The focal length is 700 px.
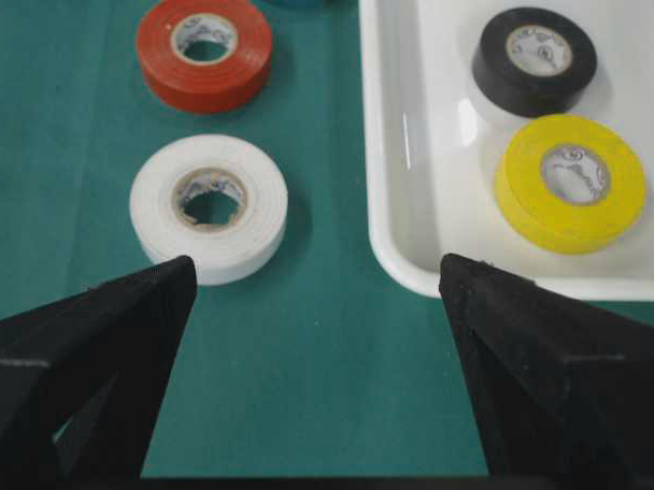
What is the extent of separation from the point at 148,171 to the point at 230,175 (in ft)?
0.129

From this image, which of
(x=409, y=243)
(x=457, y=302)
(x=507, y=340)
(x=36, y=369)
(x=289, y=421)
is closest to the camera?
(x=36, y=369)

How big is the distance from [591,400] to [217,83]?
0.319m

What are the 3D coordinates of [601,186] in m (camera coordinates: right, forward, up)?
(0.141, 0.360, 0.030)

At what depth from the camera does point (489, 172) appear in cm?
37.7

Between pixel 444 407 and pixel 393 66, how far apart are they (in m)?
0.194

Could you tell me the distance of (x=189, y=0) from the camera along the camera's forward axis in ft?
1.279

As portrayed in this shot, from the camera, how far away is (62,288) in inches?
12.98

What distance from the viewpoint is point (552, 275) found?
35.2 centimetres

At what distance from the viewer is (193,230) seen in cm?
32.7

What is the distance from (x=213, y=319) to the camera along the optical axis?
1.078 ft

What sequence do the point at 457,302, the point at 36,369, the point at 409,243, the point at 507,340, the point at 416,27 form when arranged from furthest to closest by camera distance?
the point at 416,27
the point at 409,243
the point at 457,302
the point at 507,340
the point at 36,369

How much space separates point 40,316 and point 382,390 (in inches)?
8.98

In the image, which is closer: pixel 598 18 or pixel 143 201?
pixel 143 201

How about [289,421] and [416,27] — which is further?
[416,27]

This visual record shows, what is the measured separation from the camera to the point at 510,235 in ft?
1.184

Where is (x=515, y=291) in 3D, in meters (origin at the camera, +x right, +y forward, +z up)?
(0.032, 0.120, -0.008)

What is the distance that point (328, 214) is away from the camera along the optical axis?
359 mm

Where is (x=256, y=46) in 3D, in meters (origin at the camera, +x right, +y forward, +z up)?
(-0.038, 0.381, 0.108)

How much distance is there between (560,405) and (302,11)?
1.209 ft

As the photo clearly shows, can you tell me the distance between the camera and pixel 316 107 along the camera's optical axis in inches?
15.30

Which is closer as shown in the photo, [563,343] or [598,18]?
[563,343]

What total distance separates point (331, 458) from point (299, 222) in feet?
0.386
